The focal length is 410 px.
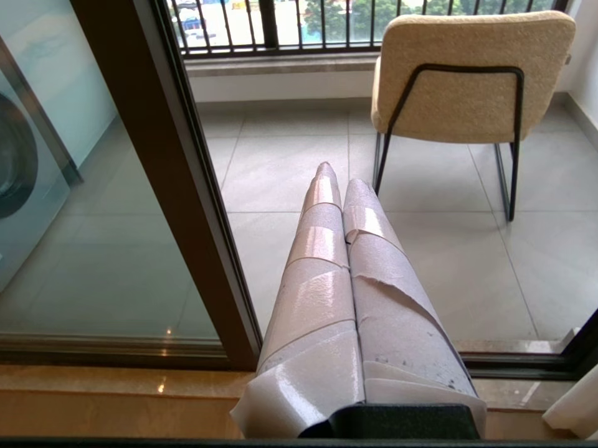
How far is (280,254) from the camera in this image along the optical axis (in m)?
1.60

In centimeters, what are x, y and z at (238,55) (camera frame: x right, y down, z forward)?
(-33.0, -92.0, 224.9)

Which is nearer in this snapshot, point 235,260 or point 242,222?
point 235,260

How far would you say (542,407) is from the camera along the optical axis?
3.539ft

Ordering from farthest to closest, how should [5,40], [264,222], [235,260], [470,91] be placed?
[264,222]
[470,91]
[235,260]
[5,40]

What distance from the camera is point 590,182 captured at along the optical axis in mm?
1776

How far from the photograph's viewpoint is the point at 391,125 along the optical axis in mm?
1469

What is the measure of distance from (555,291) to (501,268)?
0.19m

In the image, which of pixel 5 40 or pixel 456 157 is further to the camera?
pixel 456 157

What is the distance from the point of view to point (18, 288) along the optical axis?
104.2 cm

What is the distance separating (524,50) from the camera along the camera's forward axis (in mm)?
1128

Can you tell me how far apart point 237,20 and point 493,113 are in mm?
1441

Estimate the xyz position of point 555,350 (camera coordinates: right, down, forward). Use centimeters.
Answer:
(78.7, 38.7, 120.9)

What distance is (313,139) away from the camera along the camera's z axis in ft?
6.93

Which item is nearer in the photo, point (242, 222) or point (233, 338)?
point (233, 338)

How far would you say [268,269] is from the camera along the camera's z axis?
1556 mm

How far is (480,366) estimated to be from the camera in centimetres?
118.7

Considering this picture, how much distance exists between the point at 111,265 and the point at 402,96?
1021 mm

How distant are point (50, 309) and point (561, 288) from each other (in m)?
1.63

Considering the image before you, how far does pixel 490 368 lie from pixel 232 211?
1.15 metres

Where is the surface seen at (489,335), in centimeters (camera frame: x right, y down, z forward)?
(61.8, 36.3, 128.8)

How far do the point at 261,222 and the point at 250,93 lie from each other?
0.94 metres

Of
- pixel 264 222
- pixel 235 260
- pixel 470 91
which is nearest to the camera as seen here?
pixel 235 260
